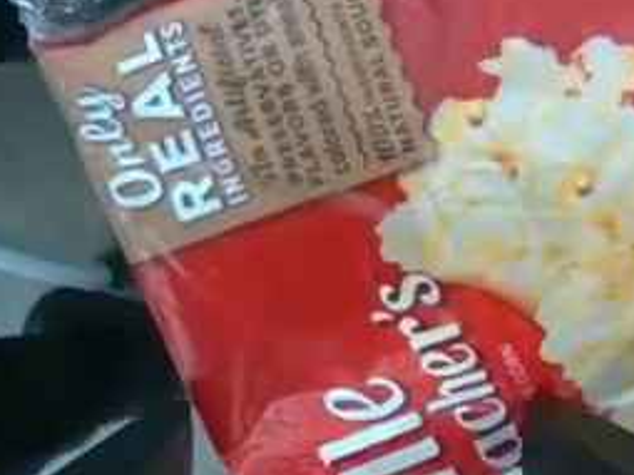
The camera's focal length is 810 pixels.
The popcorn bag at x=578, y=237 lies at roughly 10.4 centimeters from the camera.
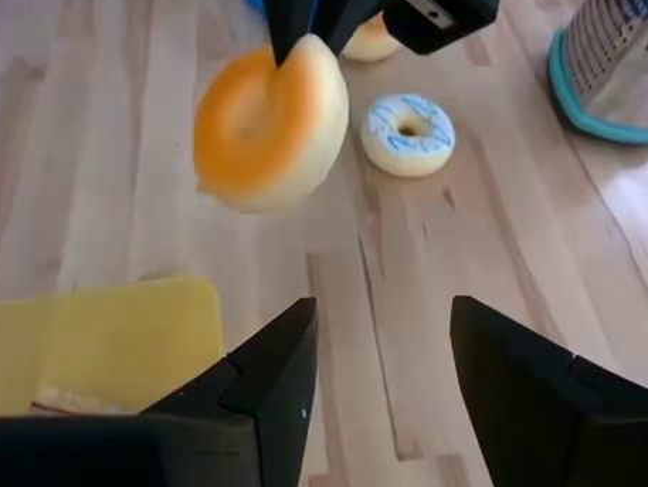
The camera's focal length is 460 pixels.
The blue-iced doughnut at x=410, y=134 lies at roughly 40.6 centimeters from the camera.
